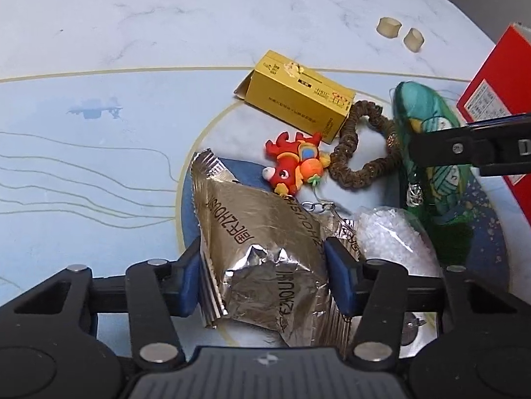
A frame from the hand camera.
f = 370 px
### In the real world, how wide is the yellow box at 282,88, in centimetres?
My estimate is 4.2 centimetres.

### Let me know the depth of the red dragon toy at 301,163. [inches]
8.9 inches from the camera.

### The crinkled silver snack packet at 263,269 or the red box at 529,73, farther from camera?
The red box is the farther one.

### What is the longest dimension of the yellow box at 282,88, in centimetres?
It comes to about 7.0 centimetres.

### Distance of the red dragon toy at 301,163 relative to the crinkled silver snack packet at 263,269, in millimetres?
Close to 110 millimetres.

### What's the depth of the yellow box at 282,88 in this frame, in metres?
The depth is 0.243 metres.

